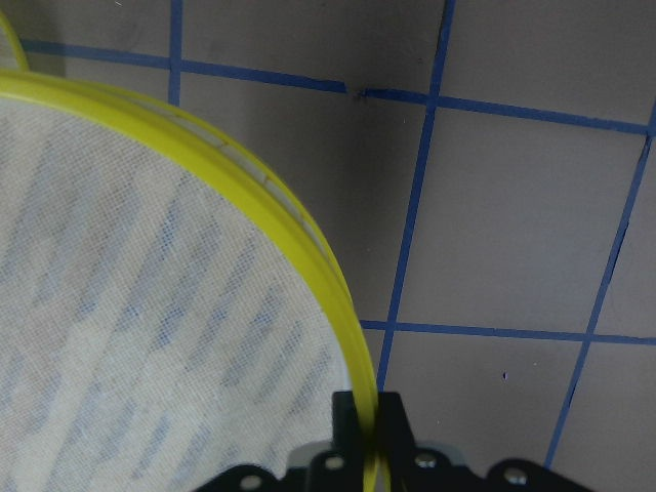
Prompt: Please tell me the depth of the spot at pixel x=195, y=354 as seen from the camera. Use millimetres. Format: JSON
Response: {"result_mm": 166}

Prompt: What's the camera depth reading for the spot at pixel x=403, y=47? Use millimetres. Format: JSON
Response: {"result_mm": 430}

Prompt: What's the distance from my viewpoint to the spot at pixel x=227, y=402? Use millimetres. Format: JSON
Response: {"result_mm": 171}

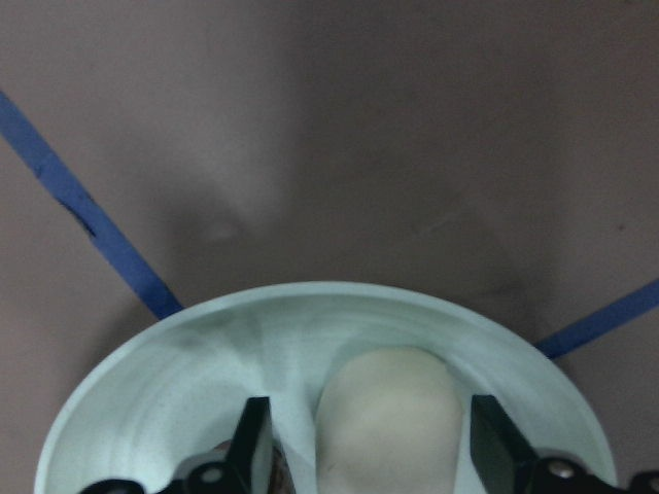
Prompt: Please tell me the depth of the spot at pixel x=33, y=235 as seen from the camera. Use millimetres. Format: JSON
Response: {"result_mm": 153}

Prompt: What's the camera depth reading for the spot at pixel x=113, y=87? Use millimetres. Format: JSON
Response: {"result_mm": 139}

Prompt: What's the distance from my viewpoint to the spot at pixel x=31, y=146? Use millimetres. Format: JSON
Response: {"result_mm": 144}

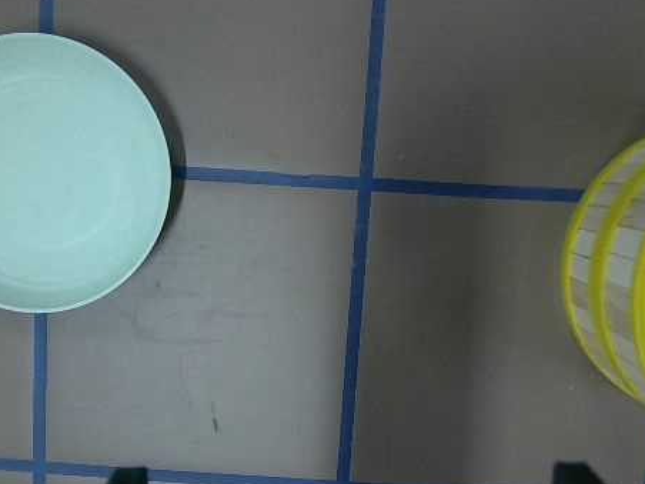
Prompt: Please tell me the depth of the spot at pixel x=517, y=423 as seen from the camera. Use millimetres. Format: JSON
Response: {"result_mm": 520}

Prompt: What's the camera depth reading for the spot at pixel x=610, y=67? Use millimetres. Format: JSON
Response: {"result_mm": 488}

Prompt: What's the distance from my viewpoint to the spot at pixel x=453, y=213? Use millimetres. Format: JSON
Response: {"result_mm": 499}

